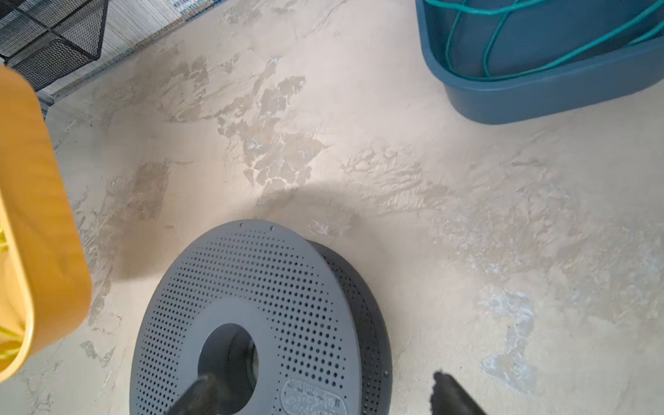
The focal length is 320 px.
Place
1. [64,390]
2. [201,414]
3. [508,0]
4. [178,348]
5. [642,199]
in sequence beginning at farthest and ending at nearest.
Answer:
[64,390], [508,0], [178,348], [642,199], [201,414]

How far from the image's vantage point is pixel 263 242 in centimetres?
23.5

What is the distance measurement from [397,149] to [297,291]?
0.481 ft

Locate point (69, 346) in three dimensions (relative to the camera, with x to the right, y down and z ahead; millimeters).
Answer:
(-348, 172, 412)

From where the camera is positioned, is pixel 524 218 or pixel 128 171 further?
pixel 128 171

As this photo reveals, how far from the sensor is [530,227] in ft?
0.73

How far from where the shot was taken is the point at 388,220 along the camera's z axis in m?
0.27

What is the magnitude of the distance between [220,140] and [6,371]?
268mm

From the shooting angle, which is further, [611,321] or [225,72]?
[225,72]

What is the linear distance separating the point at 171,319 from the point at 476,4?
1.173ft

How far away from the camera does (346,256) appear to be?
27.5cm

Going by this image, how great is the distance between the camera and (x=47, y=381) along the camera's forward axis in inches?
16.16

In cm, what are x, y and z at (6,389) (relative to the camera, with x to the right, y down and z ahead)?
(-47.4, 24.8, 45.0)

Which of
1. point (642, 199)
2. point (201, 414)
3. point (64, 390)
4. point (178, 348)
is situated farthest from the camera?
point (64, 390)

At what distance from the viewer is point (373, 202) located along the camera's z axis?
11.01 inches

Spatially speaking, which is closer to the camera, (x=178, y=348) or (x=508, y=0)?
(x=178, y=348)

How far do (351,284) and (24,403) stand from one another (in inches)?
19.58

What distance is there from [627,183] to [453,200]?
103mm

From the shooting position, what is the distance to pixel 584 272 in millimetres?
204

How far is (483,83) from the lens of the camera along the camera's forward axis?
0.650ft

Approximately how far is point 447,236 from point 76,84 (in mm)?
758

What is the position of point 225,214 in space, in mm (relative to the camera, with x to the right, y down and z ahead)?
(-118, 8, 352)

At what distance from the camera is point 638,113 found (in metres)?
0.22
